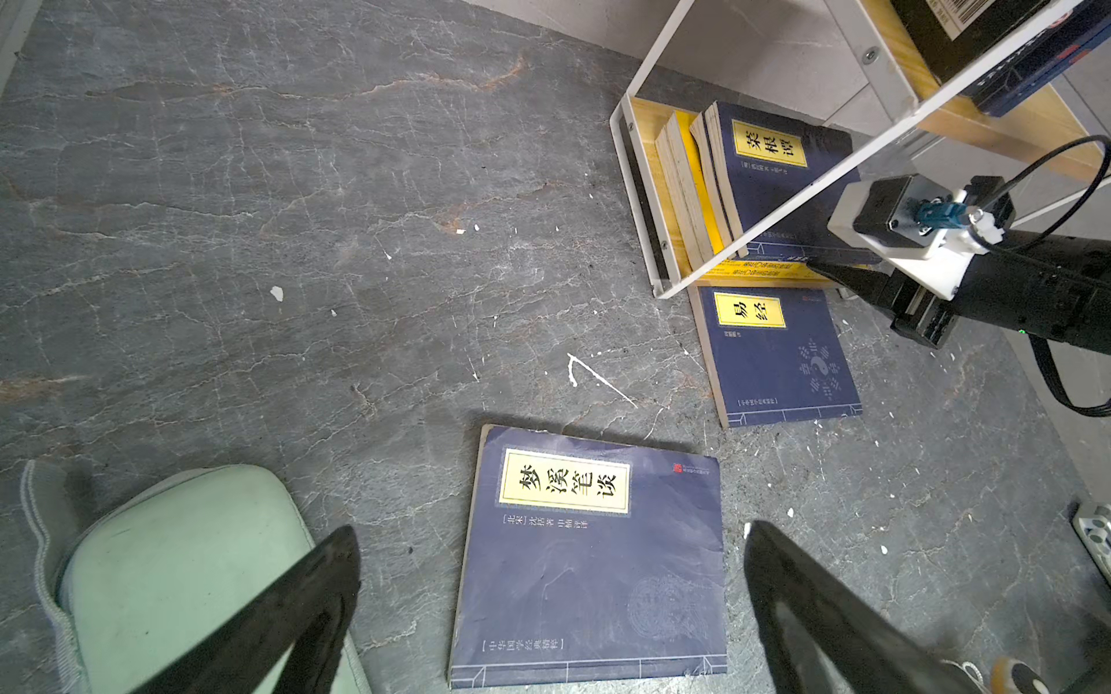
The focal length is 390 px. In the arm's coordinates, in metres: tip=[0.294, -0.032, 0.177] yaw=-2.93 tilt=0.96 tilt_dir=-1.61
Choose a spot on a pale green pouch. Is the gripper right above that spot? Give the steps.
Pale green pouch: at (180, 571)
Where the gripper would land: (460, 540)
Error right in the image ≈ -0.118 m
Error up in the image ≈ -0.008 m
Image right, in the arm's axes = (cos(yaw), sin(yaw)) = (cos(-2.93), sin(-2.93)) = (-0.978, -0.210)
Image up, in the arm's axes = (-sin(yaw), cos(yaw)) = (0.210, -0.978)
Move = error right × image right + error up × image up = -0.118 × (-0.978, -0.210) + (-0.008) × (0.210, -0.978) = (0.114, 0.033) m
Goal = tip + move = (0.294, -0.032) + (0.114, 0.033) = (0.408, 0.001) m
Length of the move = √(0.114² + 0.033²) = 0.119 m
Lined up (within 0.02 m)? 0.119 ≥ 0.02, so no
